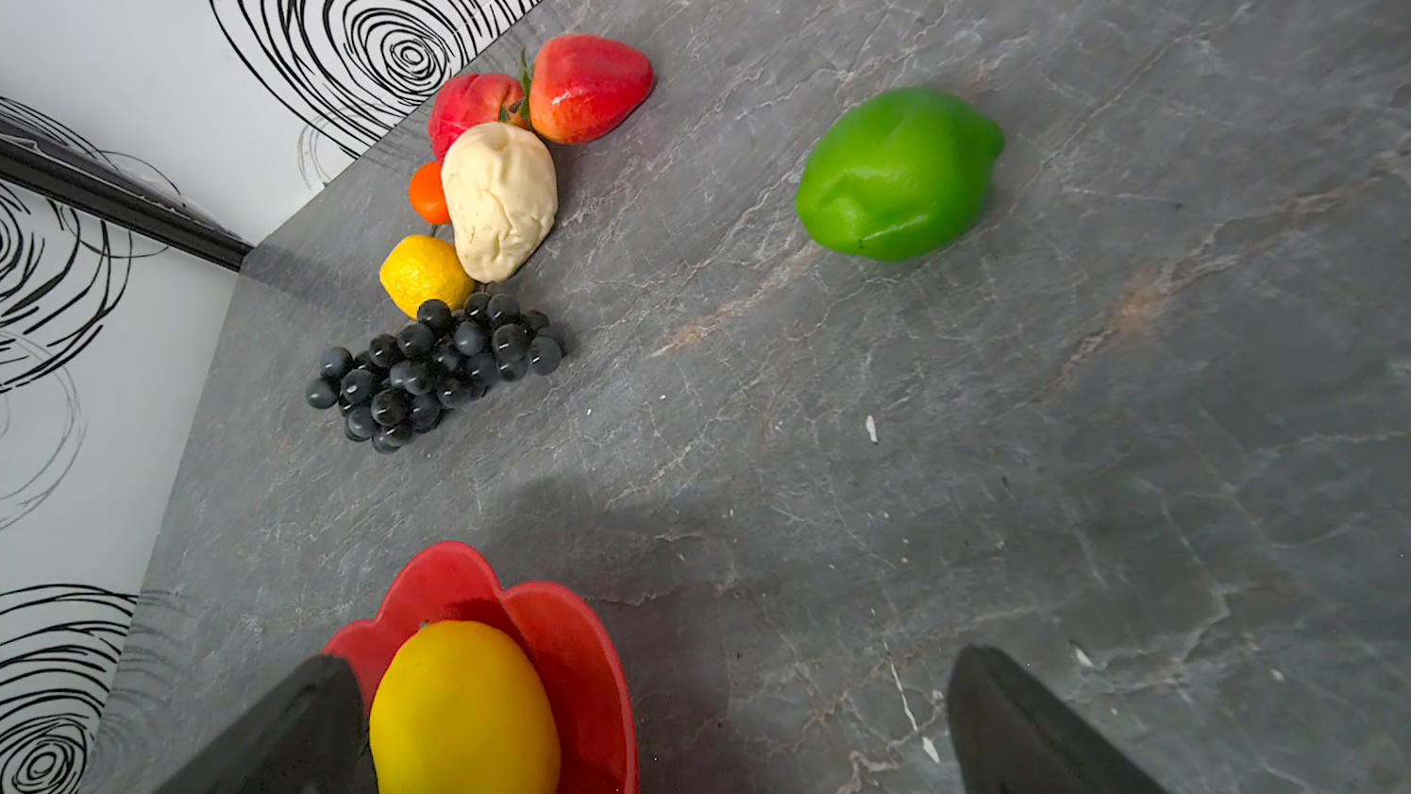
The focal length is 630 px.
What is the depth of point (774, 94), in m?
0.311
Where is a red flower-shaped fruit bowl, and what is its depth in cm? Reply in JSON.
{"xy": [448, 585], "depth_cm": 27.2}
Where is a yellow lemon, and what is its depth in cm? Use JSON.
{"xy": [461, 715], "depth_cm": 22.5}
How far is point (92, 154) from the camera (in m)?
0.753
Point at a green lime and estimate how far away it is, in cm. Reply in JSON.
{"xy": [895, 184], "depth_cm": 20.3}
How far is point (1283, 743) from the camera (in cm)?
14.1
